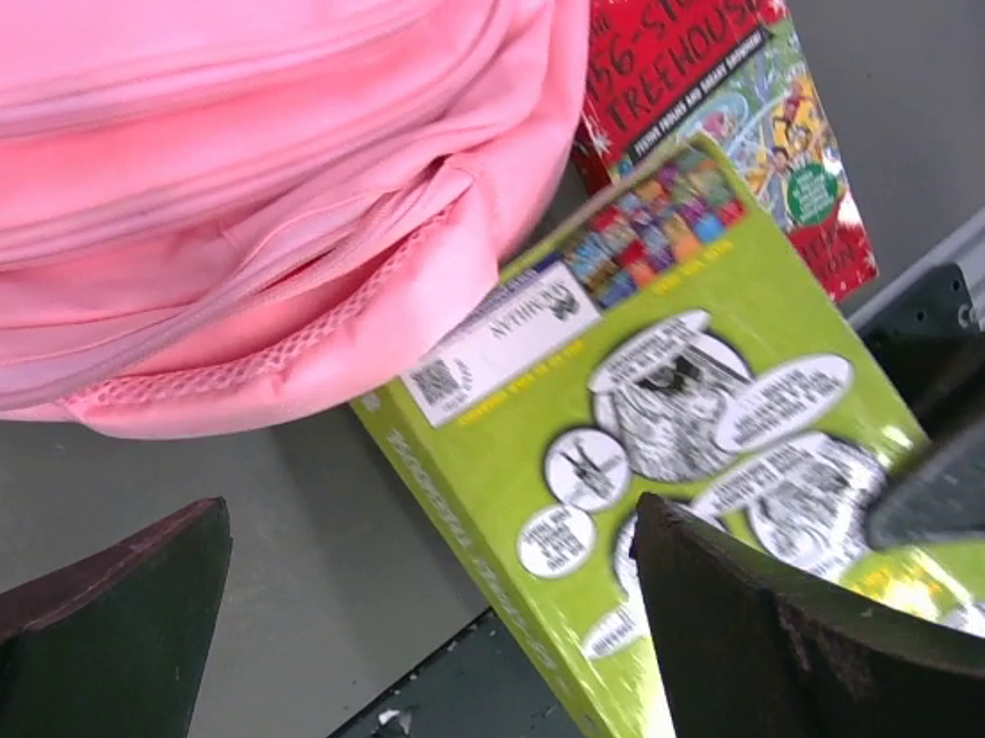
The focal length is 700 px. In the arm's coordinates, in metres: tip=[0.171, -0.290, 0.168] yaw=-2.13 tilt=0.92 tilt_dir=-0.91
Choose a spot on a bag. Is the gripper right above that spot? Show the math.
Bag: at (362, 229)
Spot straight below the gripper: (281, 461)
Error right in the picture ≈ 0.004 m
Error up in the picture ≈ 0.075 m
Picture right, in the arm's axes = (cos(yaw), sin(yaw)) = (cos(-2.13), sin(-2.13)) = (-0.531, -0.848)
Picture up, in the arm's axes = (-sin(yaw), cos(yaw)) = (0.848, -0.531)
Move = error right × picture right + error up × picture up = 0.004 × (-0.531, -0.848) + 0.075 × (0.848, -0.531) = (0.061, -0.043) m
Target = tip + move = (0.171, -0.290) + (0.061, -0.043) = (0.232, -0.333) m
Distance to move = √(0.061² + (-0.043)²) = 0.075 m
Lined up (within 0.02 m)? 0.075 ≥ 0.02, so no
